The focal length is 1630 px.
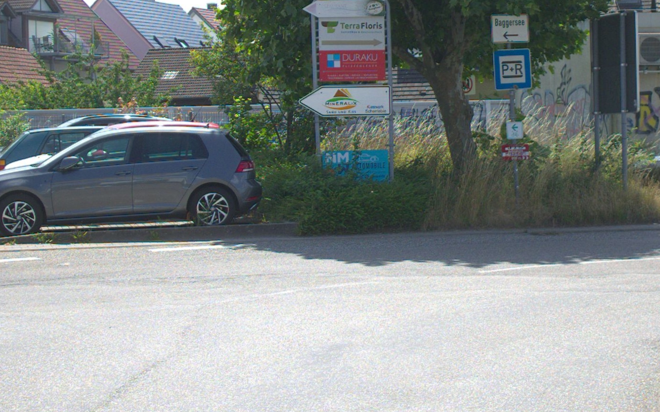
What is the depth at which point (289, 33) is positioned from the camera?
2555cm

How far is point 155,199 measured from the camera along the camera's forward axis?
73.3 feet

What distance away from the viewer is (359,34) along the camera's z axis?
23856 mm

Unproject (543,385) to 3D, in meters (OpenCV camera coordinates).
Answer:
(1.33, 1.11, 10.20)

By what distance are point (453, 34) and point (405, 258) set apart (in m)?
6.36

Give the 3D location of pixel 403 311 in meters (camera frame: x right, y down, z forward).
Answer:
(0.64, 0.92, 14.30)

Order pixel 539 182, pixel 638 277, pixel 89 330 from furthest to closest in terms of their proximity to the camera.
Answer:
pixel 539 182 → pixel 638 277 → pixel 89 330

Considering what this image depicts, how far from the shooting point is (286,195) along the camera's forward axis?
24172 mm

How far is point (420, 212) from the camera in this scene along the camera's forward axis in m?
23.1

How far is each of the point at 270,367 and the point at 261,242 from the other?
1101 centimetres

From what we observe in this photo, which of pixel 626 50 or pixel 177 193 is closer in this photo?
pixel 177 193

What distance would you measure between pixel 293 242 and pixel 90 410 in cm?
1276

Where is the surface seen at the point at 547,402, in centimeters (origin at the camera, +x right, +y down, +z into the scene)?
(127, 114, 953)

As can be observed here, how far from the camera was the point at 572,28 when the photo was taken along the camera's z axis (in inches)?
956

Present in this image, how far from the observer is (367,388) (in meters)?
9.92

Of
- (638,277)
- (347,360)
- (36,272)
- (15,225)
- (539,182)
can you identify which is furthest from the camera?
(539,182)

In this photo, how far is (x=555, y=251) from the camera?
20.7 m

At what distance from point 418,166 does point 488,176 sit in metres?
4.03

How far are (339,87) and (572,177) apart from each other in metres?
3.81

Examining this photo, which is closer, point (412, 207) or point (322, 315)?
point (322, 315)

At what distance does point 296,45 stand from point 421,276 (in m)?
8.35

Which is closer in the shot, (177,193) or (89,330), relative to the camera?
(89,330)

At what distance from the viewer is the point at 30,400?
9540 millimetres
